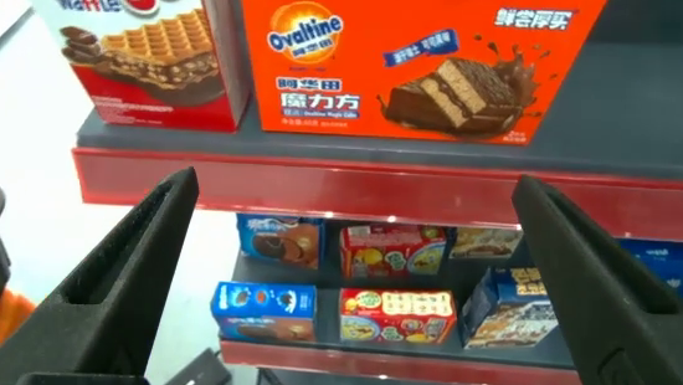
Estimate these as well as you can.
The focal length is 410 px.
How far off is the point at [538, 165] from whoever took this picture in metres? Tell me briefly.
Approximately 0.264m.
For this image, determine the depth of the orange wafer box at [424, 56]. Use metres. Tell me briefly.
That's 0.219m.
How far is the point at [447, 242] from me, looking through this camera in metres? Tell me briefly.
About 0.581m.
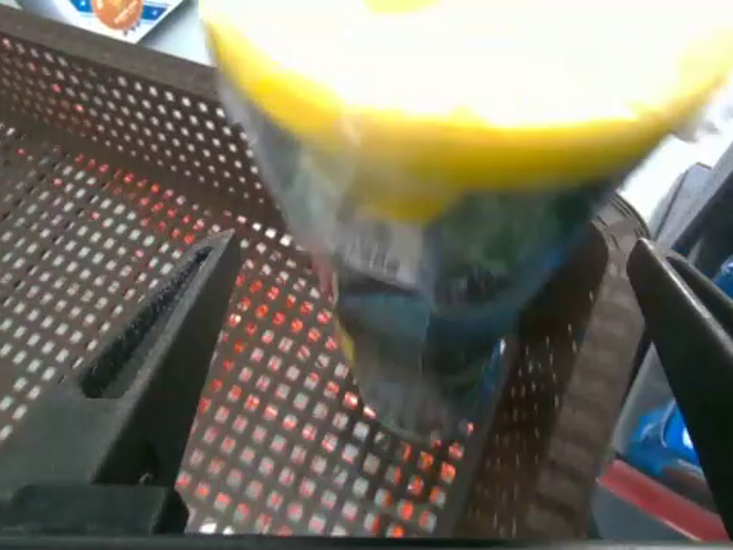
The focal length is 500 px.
How far off is the point at [89, 417] from whoever took this picture in metres? Tell me briefly.
Approximately 0.076m.
For this image, determine the depth of the point at [217, 277]. Use metres. Tell me briefly.
That's 0.113m.
How far is the point at [26, 448] from me, looking through this camera in metres? Tell me briefly.
About 0.071m.
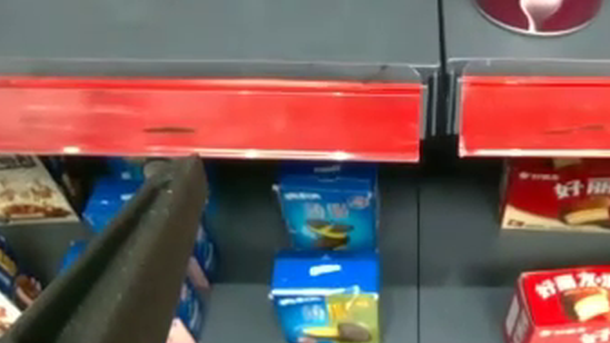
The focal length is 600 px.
How far off is the point at [8, 256] from whoever took this picture in metres? Tell me briefly.
Approximately 0.577m.
For this image, determine the depth of the point at [400, 137]. Use metres. Tell me briefly.
That's 0.290m.
How far is the point at [411, 274] from me, looking through this camera in metres? Tell me briefly.
About 0.621m.
